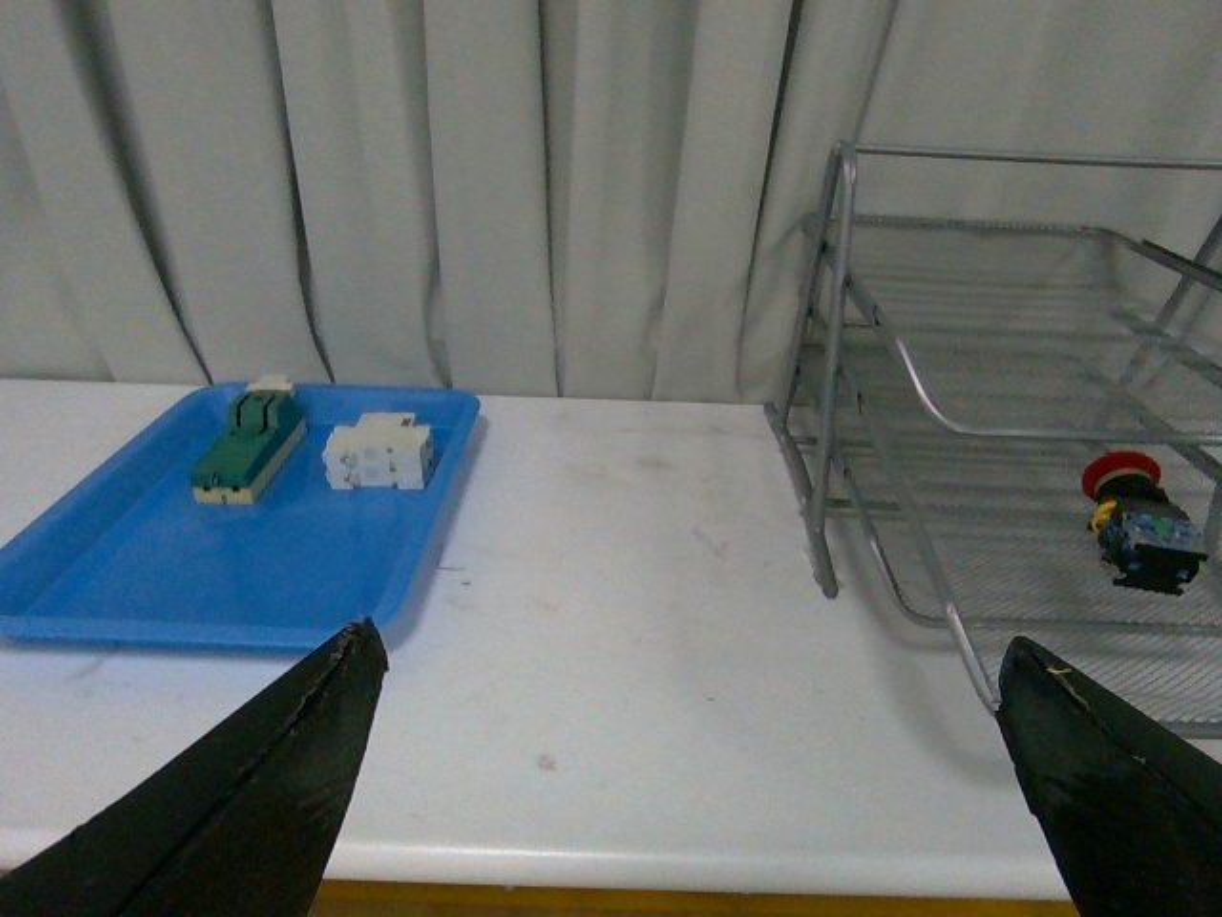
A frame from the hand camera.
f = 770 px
(1) The green switch block at pixel (249, 444) is how far from the camera, in millimeters? Use a full sentence.
Solution: The photo places the green switch block at pixel (249, 444) at a depth of 606 mm.
(2) The white tabletop at pixel (611, 574) is how far from the camera, in millimeters? Use a full sentence.
Solution: The photo places the white tabletop at pixel (611, 574) at a depth of 520 mm.
(3) The blue tray at pixel (117, 574) is how far from the camera, in millimeters? Use a full sentence.
Solution: The photo places the blue tray at pixel (117, 574) at a depth of 508 mm.
(4) The pale curtain at pixel (478, 193) is how far from the camera, in millimeters? Use a full sentence.
Solution: The photo places the pale curtain at pixel (478, 193) at a depth of 621 mm.
